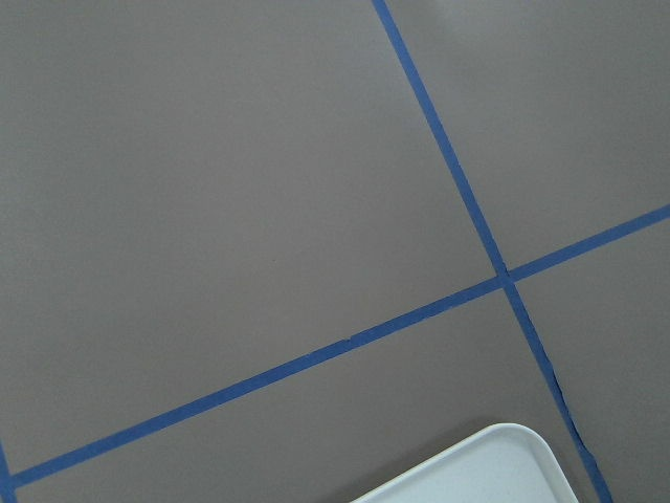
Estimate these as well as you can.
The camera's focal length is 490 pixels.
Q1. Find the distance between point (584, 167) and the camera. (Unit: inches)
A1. Maybe 15.9 inches.

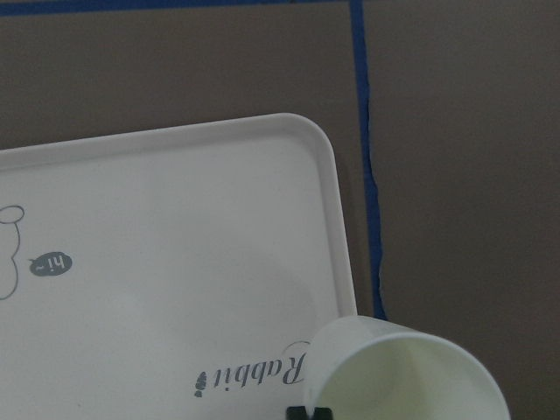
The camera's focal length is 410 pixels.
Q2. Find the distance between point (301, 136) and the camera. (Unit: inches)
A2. Maybe 11.7 inches.

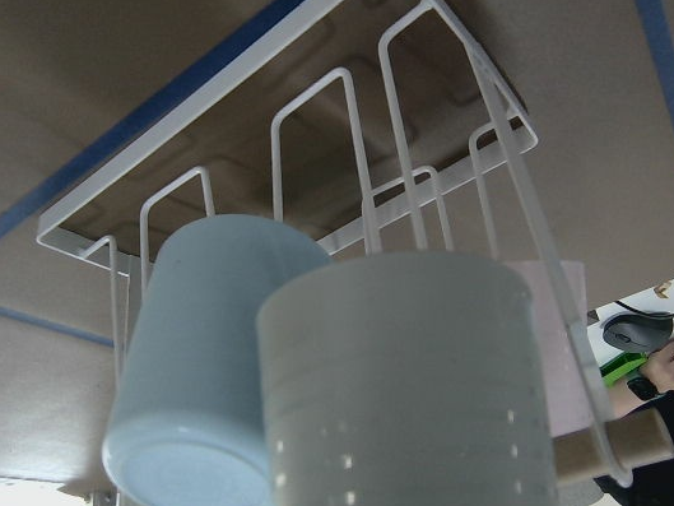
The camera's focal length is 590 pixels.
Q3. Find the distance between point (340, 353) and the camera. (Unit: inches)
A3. Maybe 3.9 inches.

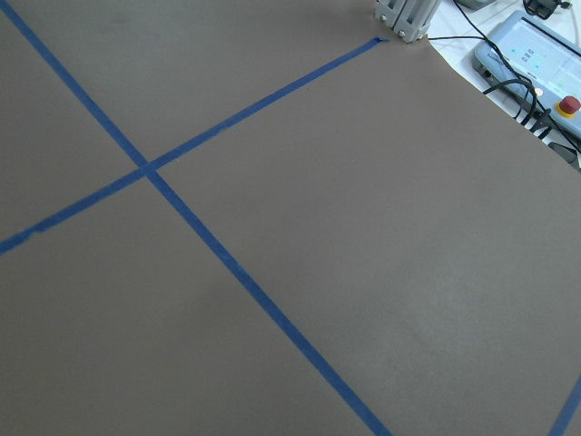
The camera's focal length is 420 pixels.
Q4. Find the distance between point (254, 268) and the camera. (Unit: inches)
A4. Maybe 13.8 inches.

